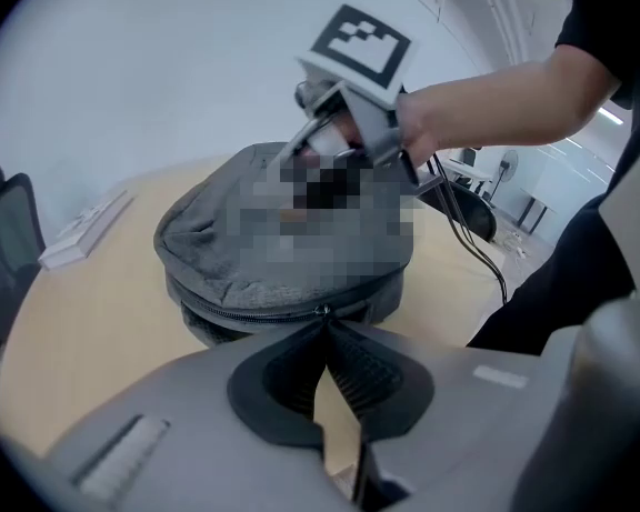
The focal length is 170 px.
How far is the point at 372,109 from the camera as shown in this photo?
78mm

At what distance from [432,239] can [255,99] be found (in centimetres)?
89.8

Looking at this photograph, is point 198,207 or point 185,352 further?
point 198,207

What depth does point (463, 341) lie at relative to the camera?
146 mm

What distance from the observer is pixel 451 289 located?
19.7cm

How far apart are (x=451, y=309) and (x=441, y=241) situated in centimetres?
14.8

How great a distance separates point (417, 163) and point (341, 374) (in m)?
0.169

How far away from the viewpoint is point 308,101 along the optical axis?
0.334 feet

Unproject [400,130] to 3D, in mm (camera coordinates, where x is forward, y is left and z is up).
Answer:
(86, -53, 82)

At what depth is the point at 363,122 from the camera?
3.22 inches

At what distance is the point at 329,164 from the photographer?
110 millimetres

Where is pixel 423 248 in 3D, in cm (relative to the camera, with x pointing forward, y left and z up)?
(25.5, -17.5, 1.1)

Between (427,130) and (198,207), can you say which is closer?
(427,130)

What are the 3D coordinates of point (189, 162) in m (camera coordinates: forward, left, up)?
(0.577, 0.596, 0.412)

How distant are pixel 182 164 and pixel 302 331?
34.18 inches

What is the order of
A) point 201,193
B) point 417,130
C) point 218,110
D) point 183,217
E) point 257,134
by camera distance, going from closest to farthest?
point 417,130, point 183,217, point 201,193, point 218,110, point 257,134

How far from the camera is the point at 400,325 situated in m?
0.162

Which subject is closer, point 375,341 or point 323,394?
point 375,341

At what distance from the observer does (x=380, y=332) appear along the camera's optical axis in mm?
86

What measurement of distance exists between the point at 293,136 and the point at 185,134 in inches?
21.15

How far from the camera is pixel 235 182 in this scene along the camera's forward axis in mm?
255

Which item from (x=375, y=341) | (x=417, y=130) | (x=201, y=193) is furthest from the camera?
(x=201, y=193)

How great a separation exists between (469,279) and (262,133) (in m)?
0.951
